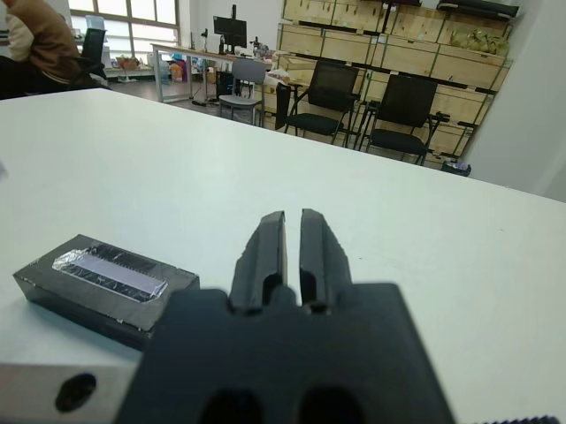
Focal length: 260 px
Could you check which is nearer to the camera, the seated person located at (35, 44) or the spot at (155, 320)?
Looks like the spot at (155, 320).
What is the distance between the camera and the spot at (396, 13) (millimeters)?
I'd say 2309 millimeters.
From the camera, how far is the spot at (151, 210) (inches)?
Roughly 12.0 inches.
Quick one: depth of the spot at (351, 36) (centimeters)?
Maybe 242.0 centimeters.
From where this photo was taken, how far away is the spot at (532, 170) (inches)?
Approximately 74.3 inches.
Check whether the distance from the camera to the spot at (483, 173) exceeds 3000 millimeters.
no
